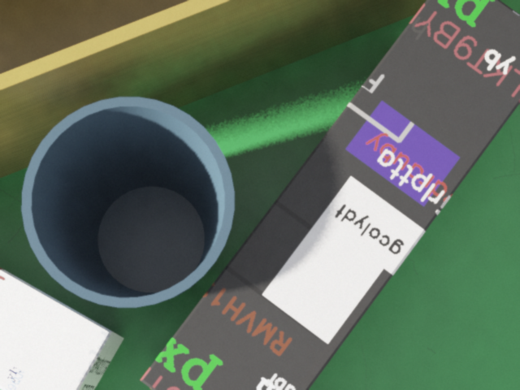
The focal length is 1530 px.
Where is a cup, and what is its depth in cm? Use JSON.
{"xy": [127, 201], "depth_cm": 57.2}
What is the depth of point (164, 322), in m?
0.570
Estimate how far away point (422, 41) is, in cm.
49.3
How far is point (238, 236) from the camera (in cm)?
57.5
